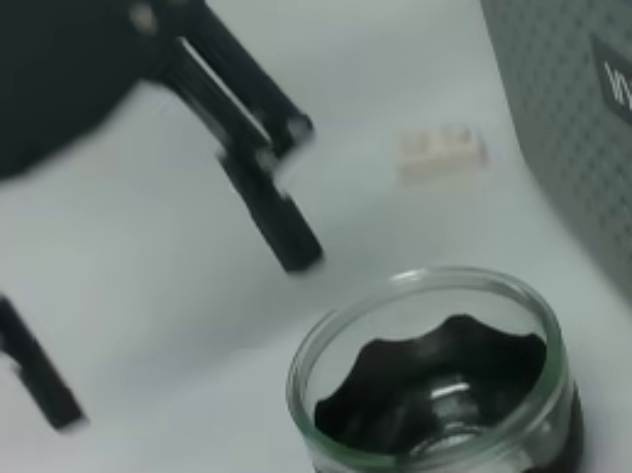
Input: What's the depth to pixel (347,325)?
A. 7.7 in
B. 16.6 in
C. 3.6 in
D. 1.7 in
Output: B.
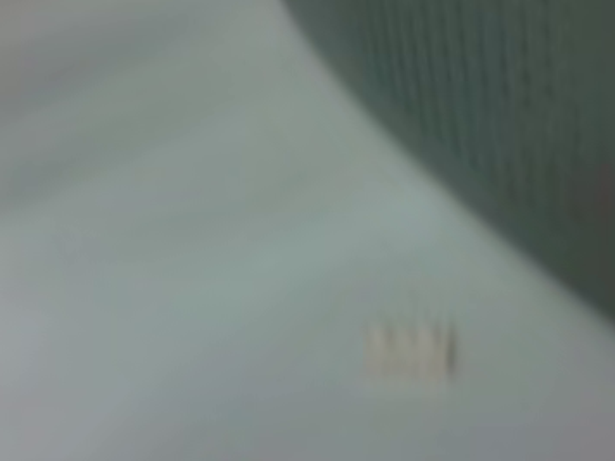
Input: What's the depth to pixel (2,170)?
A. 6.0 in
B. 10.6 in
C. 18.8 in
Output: C.
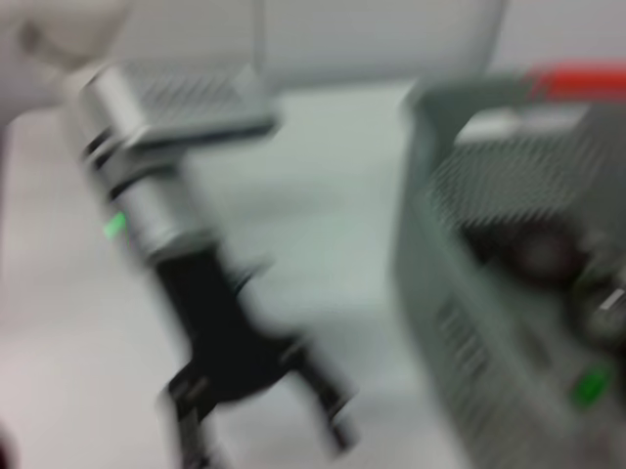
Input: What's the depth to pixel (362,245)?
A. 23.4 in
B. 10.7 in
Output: A.
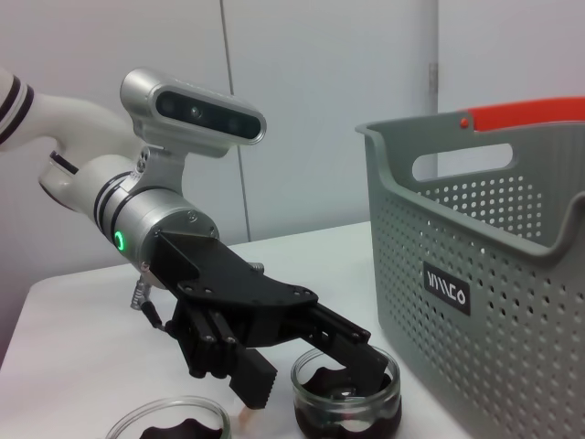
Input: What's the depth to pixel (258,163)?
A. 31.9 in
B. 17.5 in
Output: A.
